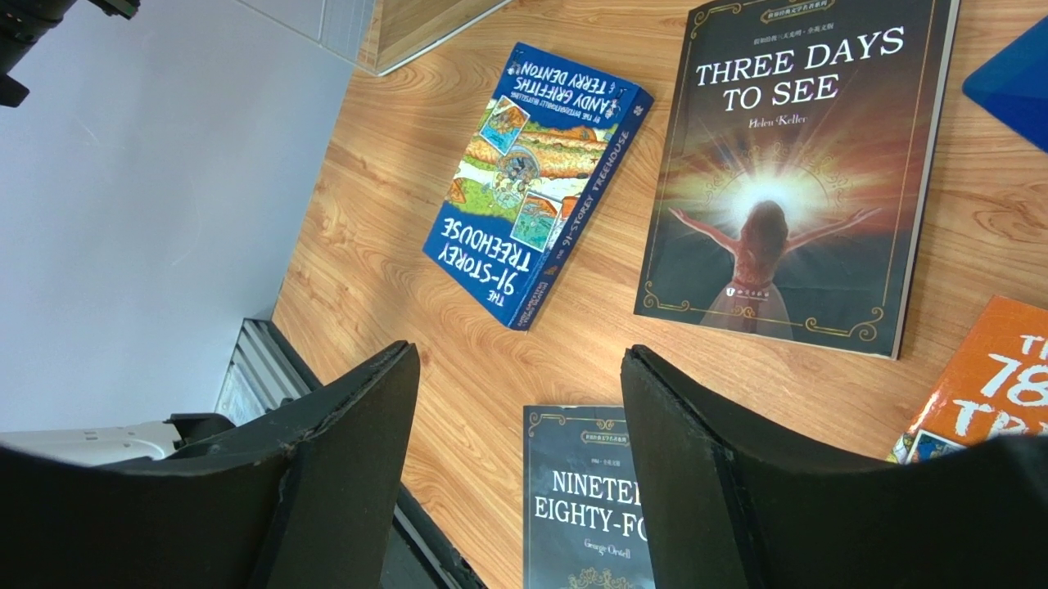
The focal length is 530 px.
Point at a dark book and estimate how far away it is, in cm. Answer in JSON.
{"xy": [780, 254], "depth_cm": 28.8}
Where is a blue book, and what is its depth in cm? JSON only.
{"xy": [566, 111], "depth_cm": 39.3}
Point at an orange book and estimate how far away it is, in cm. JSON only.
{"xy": [987, 402], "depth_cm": 21.3}
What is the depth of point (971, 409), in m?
0.22
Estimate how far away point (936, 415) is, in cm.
22.4
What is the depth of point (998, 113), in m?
0.24
